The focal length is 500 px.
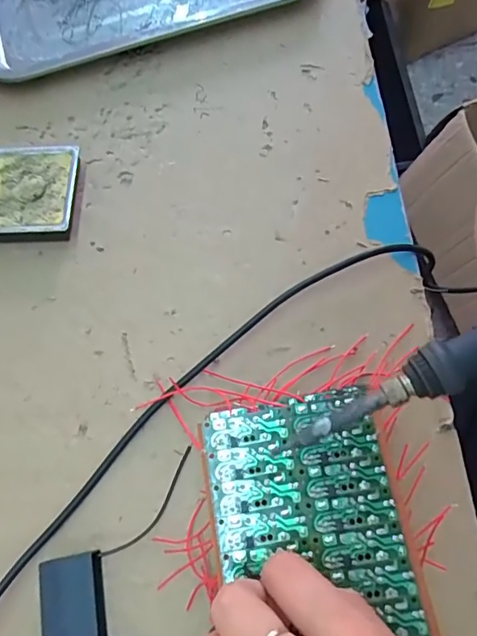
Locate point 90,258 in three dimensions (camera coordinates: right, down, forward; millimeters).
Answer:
(-104, -42, 351)

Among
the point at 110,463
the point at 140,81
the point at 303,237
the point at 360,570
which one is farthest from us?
the point at 140,81

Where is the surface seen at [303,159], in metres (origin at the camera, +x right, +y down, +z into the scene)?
(0.048, -0.117, 0.362)

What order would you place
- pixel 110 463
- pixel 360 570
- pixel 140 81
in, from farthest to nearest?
pixel 140 81 → pixel 110 463 → pixel 360 570

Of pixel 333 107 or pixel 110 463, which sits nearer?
pixel 110 463

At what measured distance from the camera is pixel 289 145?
0.369 metres

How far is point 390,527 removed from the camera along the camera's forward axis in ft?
0.838

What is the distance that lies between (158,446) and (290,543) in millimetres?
97

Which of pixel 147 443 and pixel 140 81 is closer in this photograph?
pixel 147 443

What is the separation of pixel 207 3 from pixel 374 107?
0.178m

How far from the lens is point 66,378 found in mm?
325

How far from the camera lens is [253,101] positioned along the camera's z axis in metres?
0.383

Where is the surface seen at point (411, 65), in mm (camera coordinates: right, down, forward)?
(449, -656, 1253)

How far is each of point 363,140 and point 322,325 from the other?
0.154 metres

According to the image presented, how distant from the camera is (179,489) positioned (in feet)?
0.987

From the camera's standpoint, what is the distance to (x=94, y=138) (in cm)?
38.3

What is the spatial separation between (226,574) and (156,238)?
8.36 inches

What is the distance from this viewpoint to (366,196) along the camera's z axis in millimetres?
353

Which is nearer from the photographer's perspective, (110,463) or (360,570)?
(360,570)

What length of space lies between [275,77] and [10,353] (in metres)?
0.286

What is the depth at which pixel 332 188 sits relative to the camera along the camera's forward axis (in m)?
0.355

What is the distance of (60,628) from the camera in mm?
269

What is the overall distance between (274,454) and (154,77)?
310mm
